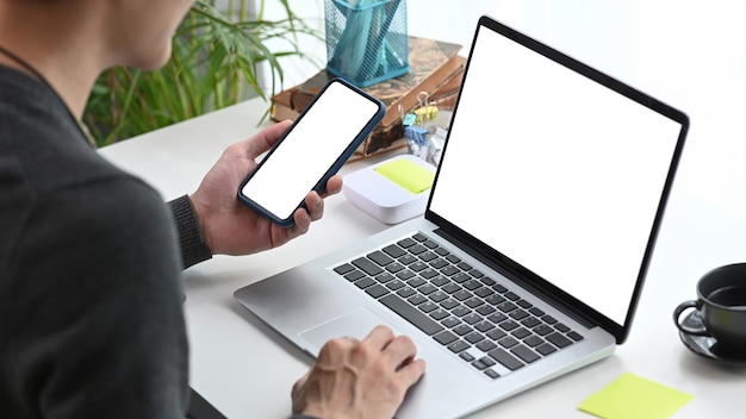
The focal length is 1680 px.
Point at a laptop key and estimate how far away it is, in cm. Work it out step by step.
Pixel: (411, 314)
Edges: (384, 296), (439, 331)
Apparent size = √((439 − 384)² + (331 − 296)²) = 65 px
Real size ≈ 6.0 cm
Depth = focal length × real size / apparent size = 1680 × 6.0 / 65 = 155.1 cm
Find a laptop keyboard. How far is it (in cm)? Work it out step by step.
Pixel: (458, 305)
Edges: (360, 257), (553, 352)
Apparent size = √((553 − 360)² + (352 − 257)²) = 215 px
Real size ≈ 19.9 cm
Depth = focal length × real size / apparent size = 1680 × 19.9 / 215 = 155.5 cm
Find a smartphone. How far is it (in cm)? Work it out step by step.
Pixel: (311, 150)
Edges: (255, 210), (365, 93)
Apparent size = √((365 − 255)² + (210 − 93)²) = 161 px
Real size ≈ 15.8 cm
Depth = focal length × real size / apparent size = 1680 × 15.8 / 161 = 164.9 cm
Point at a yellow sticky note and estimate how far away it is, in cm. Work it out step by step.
Pixel: (408, 175)
Edges: (377, 167), (431, 183)
Apparent size = √((431 − 377)² + (183 − 167)²) = 56 px
Real size ≈ 6.1 cm
Depth = focal length × real size / apparent size = 1680 × 6.1 / 56 = 183.0 cm
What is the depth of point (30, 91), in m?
1.189
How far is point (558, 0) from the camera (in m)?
2.022
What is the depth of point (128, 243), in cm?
116.5
